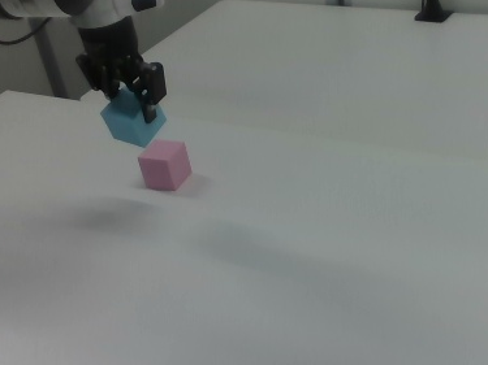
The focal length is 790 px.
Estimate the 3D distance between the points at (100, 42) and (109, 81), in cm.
9.9
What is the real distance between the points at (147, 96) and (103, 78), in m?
0.074
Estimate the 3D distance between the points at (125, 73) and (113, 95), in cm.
7.6
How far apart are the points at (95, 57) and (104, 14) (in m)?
0.076
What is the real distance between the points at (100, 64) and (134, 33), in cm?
7.8
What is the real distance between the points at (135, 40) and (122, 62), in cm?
3.7
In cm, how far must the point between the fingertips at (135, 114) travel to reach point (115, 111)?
3.2
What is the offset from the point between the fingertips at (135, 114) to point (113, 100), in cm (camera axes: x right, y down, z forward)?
-3.1, -2.1, -1.1
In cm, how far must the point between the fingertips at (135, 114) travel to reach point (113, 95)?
4.4
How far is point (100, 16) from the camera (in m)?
1.045
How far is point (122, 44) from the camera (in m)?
1.090
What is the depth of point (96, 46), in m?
1.082
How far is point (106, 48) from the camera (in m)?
1.083
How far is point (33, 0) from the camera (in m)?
0.928
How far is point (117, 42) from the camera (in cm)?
108.3
